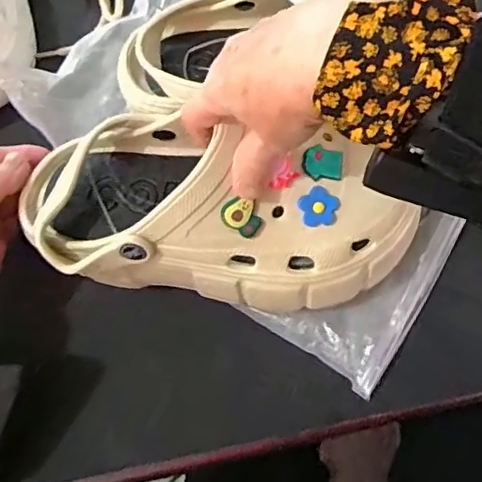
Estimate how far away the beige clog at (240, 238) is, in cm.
36.6
